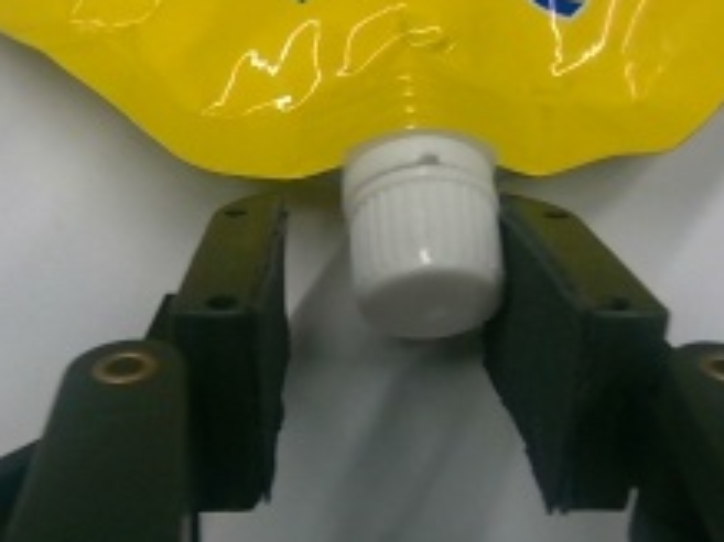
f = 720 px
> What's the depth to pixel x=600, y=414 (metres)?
0.072
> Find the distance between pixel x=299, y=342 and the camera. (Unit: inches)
4.3
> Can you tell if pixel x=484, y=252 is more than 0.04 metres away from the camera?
yes
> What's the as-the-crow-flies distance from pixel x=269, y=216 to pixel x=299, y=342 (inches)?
1.0
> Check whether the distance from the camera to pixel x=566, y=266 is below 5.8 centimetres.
no
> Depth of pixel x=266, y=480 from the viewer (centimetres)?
7.6
